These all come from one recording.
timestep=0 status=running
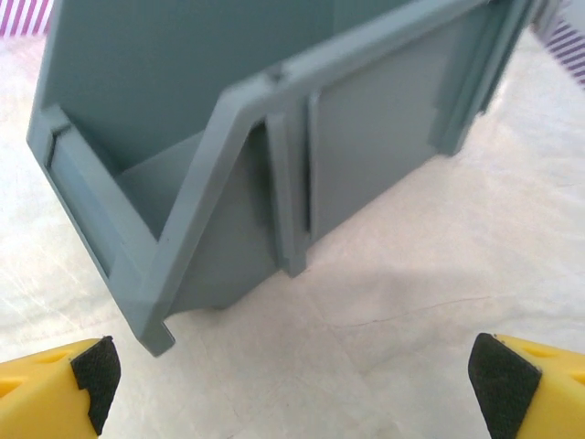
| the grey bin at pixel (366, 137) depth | 16.1 centimetres |
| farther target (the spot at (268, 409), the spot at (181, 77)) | The spot at (181, 77) |
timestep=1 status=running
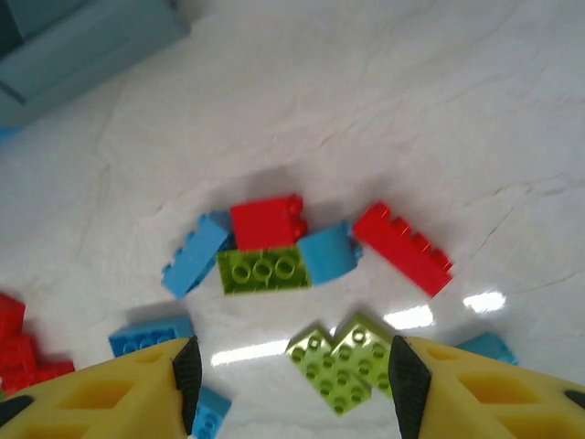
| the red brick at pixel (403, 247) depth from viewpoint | 21.0 centimetres |
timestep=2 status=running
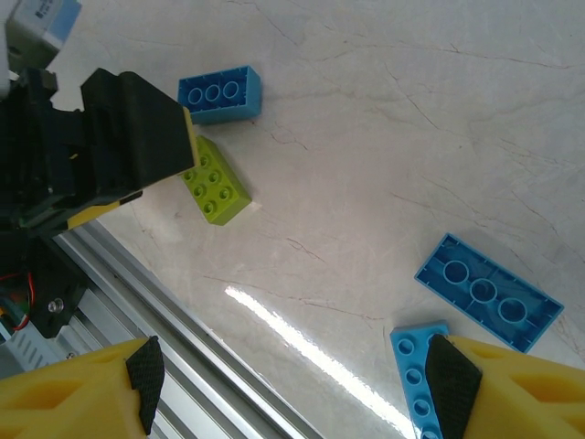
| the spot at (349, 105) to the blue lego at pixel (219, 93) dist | 9.6 centimetres |
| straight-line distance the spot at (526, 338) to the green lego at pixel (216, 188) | 20.9 centimetres |
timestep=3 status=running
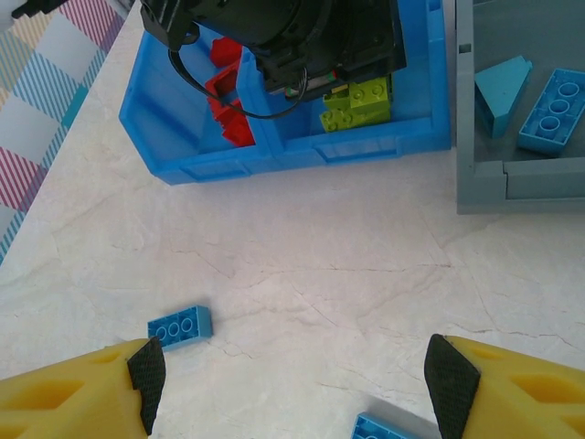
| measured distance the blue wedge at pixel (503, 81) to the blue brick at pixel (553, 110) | 4.4 centimetres |
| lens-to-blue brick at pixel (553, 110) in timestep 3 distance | 27.9 centimetres |
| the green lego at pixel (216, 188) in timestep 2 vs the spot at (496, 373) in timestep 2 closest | The spot at (496, 373) in timestep 2 |
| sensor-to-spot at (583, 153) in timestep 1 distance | 20.9 centimetres |
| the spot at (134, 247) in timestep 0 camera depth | 14.2 centimetres |
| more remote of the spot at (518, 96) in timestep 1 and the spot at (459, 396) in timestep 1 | The spot at (518, 96) in timestep 1 |
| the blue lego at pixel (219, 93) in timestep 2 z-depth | 26.7 centimetres |
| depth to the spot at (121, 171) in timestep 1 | 28.2 centimetres |
